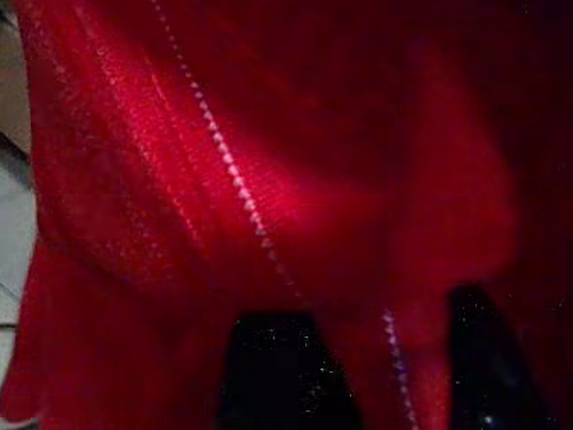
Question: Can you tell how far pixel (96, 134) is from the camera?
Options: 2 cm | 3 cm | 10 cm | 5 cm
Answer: 10 cm

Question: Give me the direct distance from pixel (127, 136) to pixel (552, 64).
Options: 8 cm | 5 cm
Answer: 8 cm

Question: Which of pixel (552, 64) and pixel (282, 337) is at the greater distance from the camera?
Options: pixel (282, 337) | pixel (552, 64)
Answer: pixel (552, 64)

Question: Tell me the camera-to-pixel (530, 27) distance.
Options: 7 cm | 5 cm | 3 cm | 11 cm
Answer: 11 cm

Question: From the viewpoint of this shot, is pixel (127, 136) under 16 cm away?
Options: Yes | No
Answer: Yes

